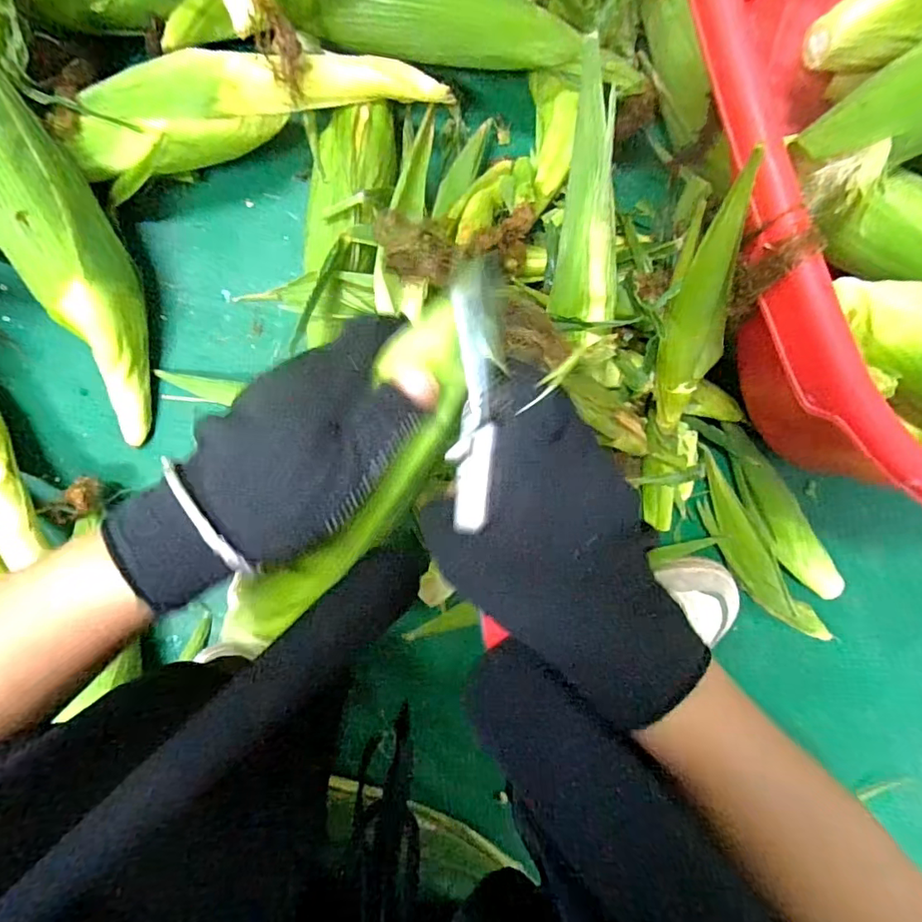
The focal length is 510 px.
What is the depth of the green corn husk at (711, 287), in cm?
36.3
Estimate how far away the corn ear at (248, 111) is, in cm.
38.7
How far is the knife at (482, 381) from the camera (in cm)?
21.8
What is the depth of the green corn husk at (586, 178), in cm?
35.9
